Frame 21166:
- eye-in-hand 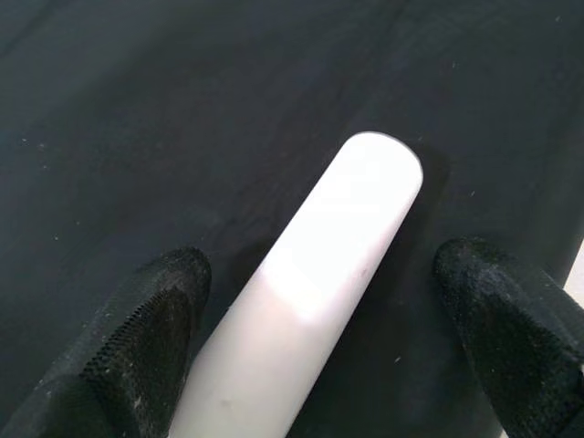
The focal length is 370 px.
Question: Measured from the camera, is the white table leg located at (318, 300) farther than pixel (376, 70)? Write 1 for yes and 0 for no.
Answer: 0

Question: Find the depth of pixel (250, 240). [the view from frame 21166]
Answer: 126 millimetres

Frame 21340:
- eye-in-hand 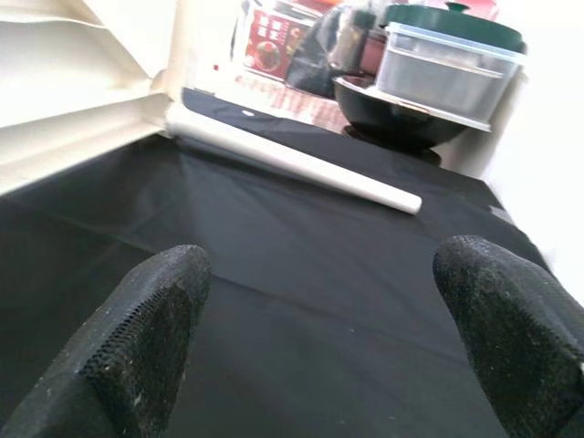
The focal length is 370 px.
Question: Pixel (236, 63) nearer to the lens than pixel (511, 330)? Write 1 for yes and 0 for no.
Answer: 0

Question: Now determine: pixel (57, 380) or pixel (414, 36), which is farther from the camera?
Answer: pixel (414, 36)

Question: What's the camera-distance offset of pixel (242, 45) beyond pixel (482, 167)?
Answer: 386 millimetres

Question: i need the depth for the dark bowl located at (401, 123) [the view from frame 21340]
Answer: 827 millimetres

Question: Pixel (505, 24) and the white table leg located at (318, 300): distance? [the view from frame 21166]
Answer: 136 millimetres

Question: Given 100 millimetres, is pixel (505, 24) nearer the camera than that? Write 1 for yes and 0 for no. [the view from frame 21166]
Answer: 0

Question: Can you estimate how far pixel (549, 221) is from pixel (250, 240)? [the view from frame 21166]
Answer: 94 millimetres

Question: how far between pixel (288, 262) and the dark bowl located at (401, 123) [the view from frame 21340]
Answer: 579 millimetres

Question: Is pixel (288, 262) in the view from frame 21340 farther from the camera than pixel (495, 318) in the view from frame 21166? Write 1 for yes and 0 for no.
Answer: 1

